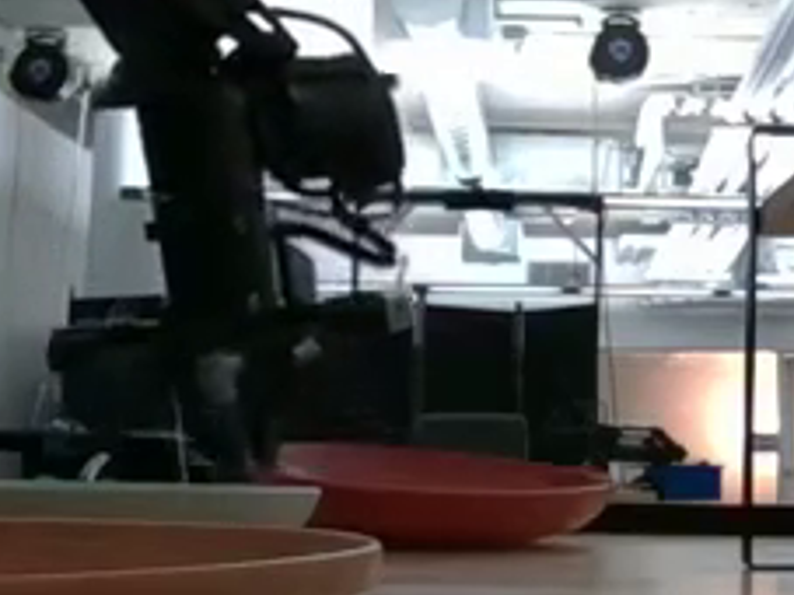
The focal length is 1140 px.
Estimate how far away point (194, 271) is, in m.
0.564
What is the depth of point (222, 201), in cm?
56.1
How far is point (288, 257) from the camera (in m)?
0.607
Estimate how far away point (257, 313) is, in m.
0.571
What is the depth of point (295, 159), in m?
0.603
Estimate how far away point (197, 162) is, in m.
0.556
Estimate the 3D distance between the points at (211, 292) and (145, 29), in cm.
13.0
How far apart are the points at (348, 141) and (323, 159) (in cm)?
1.6
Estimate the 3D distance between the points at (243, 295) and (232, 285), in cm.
1.0
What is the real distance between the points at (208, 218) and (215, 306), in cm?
4.3
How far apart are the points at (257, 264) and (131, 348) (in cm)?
8.9
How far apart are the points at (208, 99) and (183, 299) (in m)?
0.098
